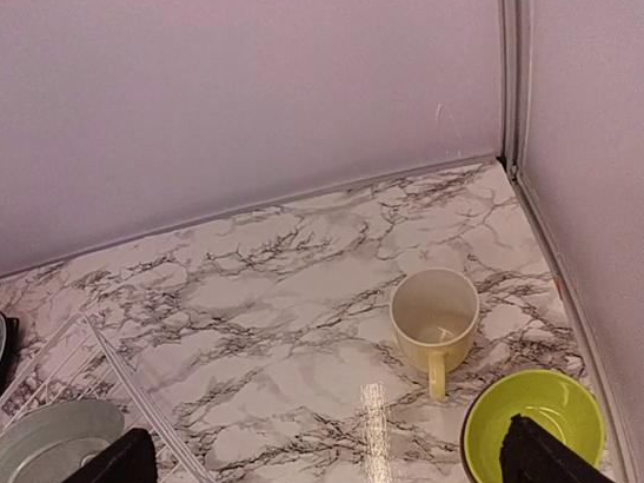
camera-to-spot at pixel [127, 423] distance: 45.1 cm
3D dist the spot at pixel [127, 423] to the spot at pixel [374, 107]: 54.1 cm
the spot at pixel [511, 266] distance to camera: 45.6 cm
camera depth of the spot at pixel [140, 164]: 59.4 cm
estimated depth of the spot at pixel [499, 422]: 29.3 cm
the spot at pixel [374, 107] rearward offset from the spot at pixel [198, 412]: 9.9 cm
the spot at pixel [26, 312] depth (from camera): 65.7 cm
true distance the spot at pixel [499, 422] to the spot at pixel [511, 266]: 21.9 cm
